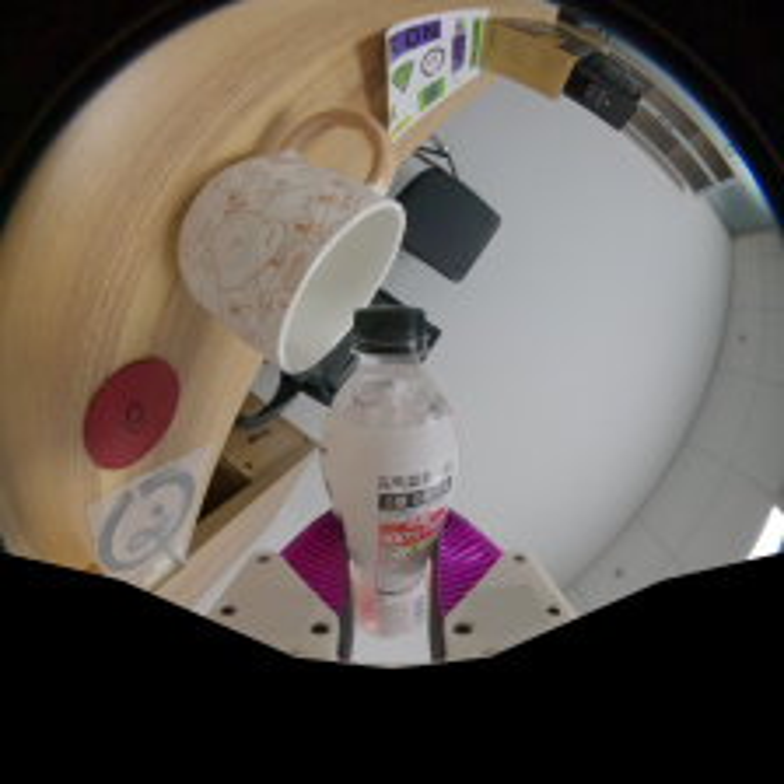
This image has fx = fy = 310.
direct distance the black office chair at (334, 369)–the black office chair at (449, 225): 69.4 cm.
